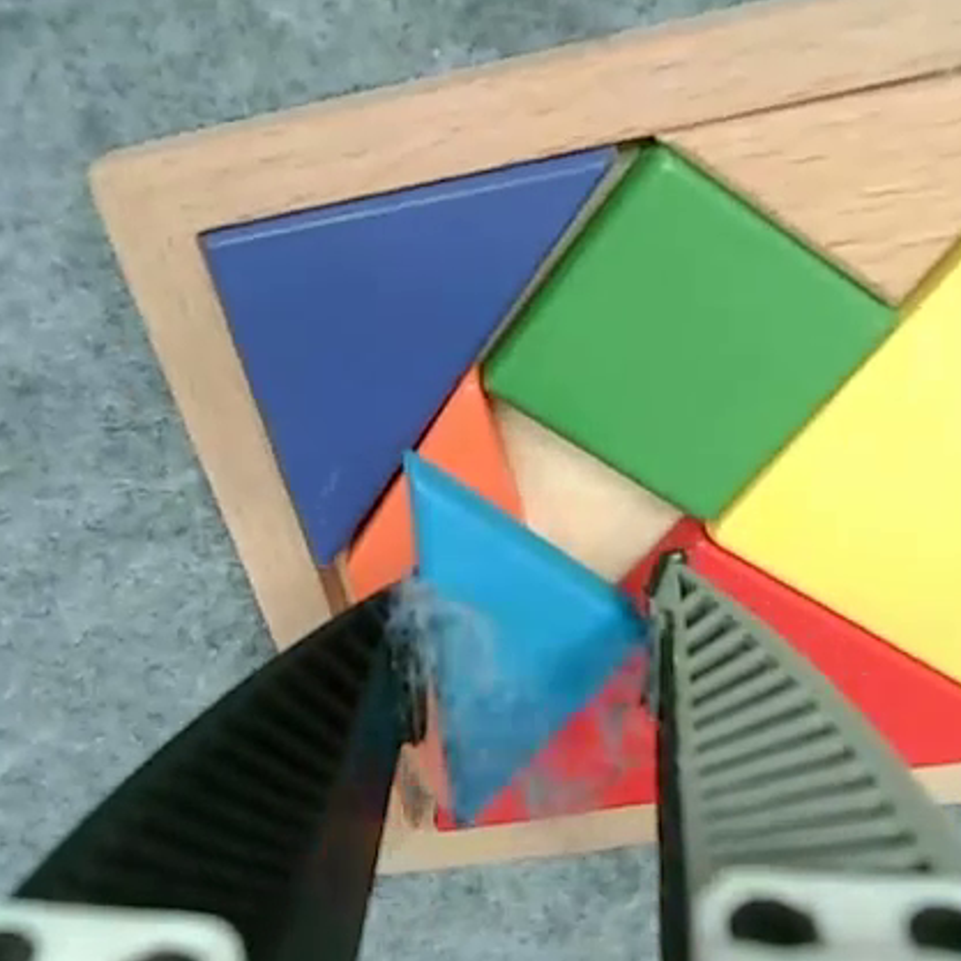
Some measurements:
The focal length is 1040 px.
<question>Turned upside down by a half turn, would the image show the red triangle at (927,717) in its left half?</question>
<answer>Yes</answer>
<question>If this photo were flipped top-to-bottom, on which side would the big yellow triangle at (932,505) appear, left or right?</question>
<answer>Right</answer>
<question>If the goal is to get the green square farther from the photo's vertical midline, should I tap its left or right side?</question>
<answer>Left</answer>
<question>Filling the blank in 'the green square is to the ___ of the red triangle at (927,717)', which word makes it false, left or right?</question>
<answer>Right</answer>
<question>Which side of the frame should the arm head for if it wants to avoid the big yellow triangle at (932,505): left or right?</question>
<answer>Left</answer>
